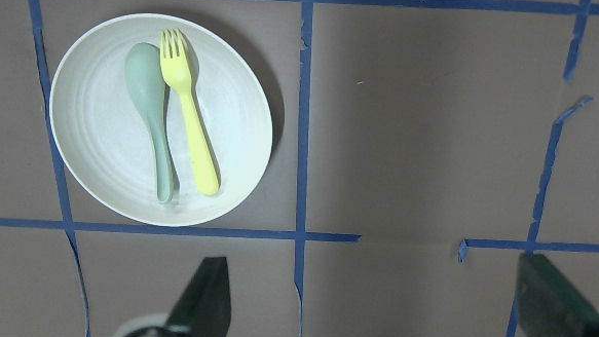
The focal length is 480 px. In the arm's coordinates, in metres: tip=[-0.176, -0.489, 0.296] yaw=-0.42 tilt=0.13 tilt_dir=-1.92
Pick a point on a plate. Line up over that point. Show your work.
Plate: pixel (92, 130)
Going straight down, the gripper lands at: (353, 84)
Gap right in the picture ≈ -0.243 m
Gap up in the picture ≈ -0.036 m
Picture right, in the arm's axes = (cos(yaw), sin(yaw)) = (cos(-0.42), sin(-0.42)) = (0.913, -0.408)
Picture up, in the arm's axes = (-sin(yaw), cos(yaw)) = (0.408, 0.913)
Move = gap right × picture right + gap up × picture up = -0.243 × (0.913, -0.408) + (-0.036) × (0.408, 0.913) = (-0.237, 0.066) m
Goal = tip + move = (-0.176, -0.489) + (-0.237, 0.066) = (-0.413, -0.423) m
Distance to move = √((-0.237)² + 0.066²) = 0.246 m
Already lined up (within 0.02 m)? 0.246 ≥ 0.02, so no
